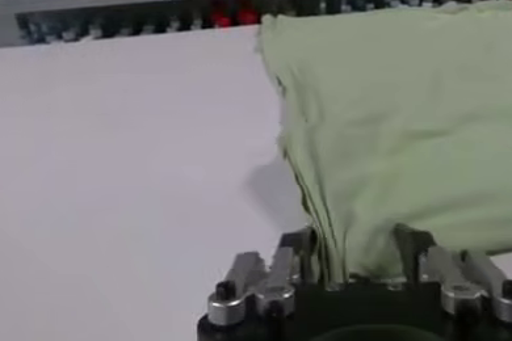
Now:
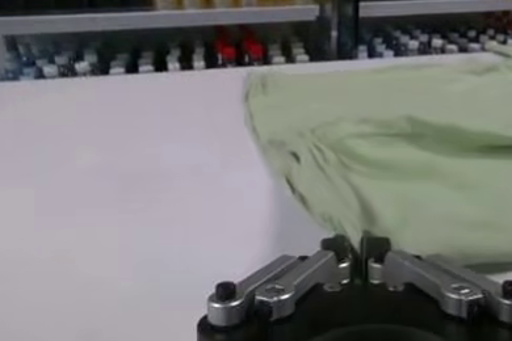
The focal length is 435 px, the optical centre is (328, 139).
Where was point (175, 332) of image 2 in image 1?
[125, 217]
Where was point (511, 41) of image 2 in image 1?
[503, 0]
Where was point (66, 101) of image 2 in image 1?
[58, 63]
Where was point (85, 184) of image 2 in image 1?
[69, 124]
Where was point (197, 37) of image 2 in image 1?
[195, 9]
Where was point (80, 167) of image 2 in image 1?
[66, 112]
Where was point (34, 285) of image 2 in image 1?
[26, 190]
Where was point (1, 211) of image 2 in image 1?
[4, 144]
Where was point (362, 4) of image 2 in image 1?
out of view
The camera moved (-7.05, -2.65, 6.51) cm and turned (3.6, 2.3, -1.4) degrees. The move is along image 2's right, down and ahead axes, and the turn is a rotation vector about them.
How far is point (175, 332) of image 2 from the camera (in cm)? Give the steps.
Same point in image 1: (125, 217)
Lens distortion: small
With the camera's turn undone = (125, 217) rotated by (-3.6, -2.3, 1.4) degrees = (98, 242)
Parallax in y = 242 - 332 = -90 px
Pixels from centre = 242 - 139 = 103 px
Depth = (focal length * move down - pixels from centre * move ahead) / parallax = (435 * (-2.65) - 103 * 6.51) / (-90) = (-1152.75 - 670.53) / (-90) = -1823.28 / (-90) = 20.3 cm
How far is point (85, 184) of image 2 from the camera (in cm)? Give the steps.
Same point in image 1: (69, 124)
Lens distortion: small
With the camera's turn undone = (69, 124) rotated by (-3.6, -2.3, 1.4) degrees = (45, 145)
Parallax in x = 45 - 85 = -40 px
Pixels from centre = 45 - 328 = -283 px
Depth = (focal length * move right - pixels from centre * move ahead) / parallax = (435 * (-7.05) - (-283) * 6.51) / (-40) = (-3066.75 - (-1842.33)) / (-40) = -1224.42 / (-40) = 30.6 cm
